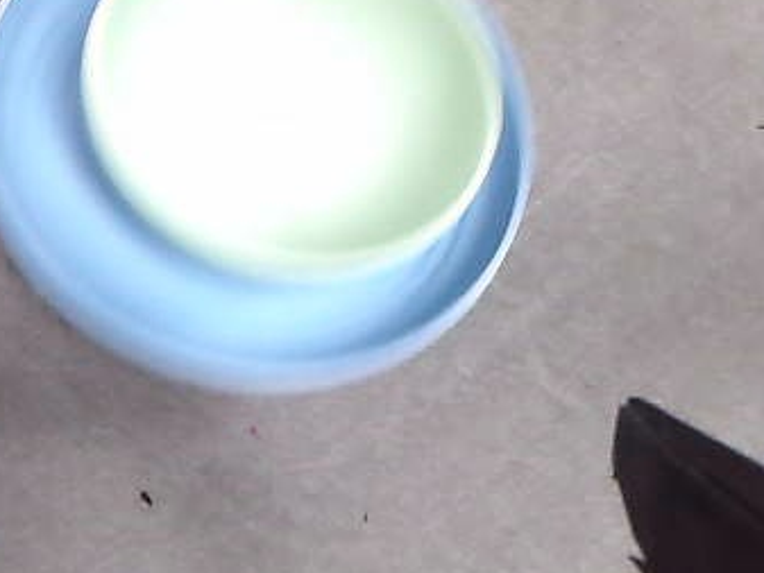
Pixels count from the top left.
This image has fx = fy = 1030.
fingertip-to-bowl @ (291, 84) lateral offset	1.7 cm to the right.
